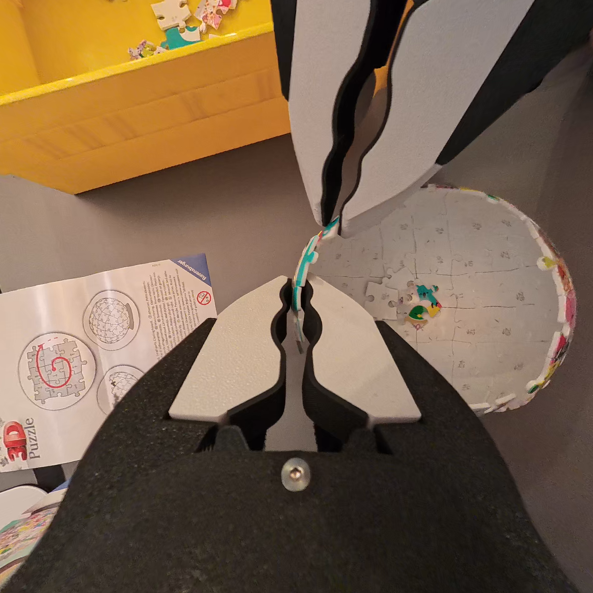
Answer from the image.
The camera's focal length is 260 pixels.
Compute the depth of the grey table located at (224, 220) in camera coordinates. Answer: 222 mm.
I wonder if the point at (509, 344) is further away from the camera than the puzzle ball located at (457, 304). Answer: No.
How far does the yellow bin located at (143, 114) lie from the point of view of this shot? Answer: 153 mm.
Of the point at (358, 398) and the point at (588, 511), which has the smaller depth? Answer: The point at (358, 398).
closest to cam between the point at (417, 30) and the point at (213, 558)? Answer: The point at (213, 558).
